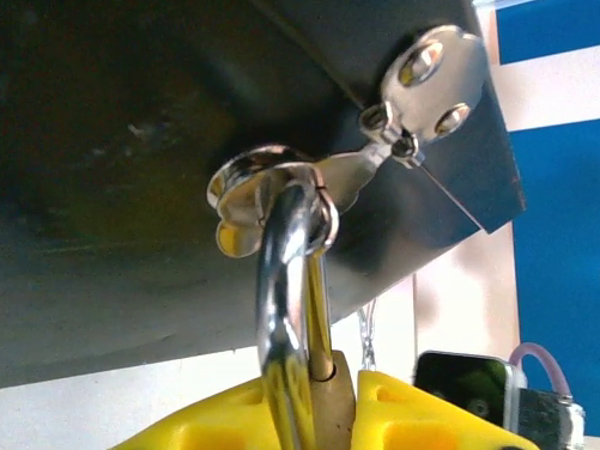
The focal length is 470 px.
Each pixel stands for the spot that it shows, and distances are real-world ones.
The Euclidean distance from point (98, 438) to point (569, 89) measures 716 millimetres.
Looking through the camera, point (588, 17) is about 663 millimetres away.
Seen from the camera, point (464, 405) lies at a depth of 191 millimetres.
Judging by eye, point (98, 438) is 189 millimetres from the camera.
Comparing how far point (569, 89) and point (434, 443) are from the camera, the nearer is point (434, 443).
